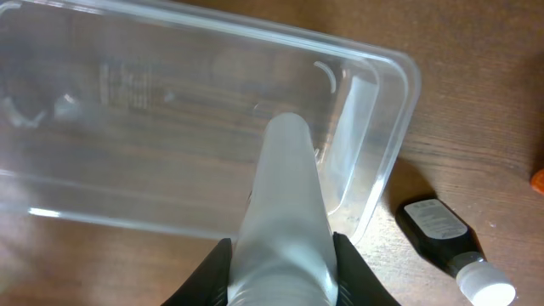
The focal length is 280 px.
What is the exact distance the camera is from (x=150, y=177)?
0.276 metres

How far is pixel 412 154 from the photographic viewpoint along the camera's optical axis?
27.3 centimetres

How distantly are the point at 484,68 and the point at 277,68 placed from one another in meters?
0.184

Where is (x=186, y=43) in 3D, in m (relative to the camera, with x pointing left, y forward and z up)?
(0.069, 0.229, 0.090)

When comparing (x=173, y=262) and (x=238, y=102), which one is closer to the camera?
(x=238, y=102)

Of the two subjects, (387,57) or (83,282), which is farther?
(83,282)

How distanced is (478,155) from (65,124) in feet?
1.313

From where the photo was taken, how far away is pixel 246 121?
0.256 meters

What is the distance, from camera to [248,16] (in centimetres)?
22.3

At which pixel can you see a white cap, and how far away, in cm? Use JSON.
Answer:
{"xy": [489, 283], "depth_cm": 19.3}

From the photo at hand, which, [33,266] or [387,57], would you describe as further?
[33,266]

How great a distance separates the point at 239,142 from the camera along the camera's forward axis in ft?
0.866

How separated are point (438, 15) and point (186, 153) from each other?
0.822ft

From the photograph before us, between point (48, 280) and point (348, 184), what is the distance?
36.9 centimetres

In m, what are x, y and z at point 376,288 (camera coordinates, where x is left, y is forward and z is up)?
(-0.024, 0.061, -0.031)

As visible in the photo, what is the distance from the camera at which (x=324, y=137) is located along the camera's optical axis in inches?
10.37

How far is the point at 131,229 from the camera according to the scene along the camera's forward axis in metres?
0.302

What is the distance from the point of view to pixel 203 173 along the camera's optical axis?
0.906 ft
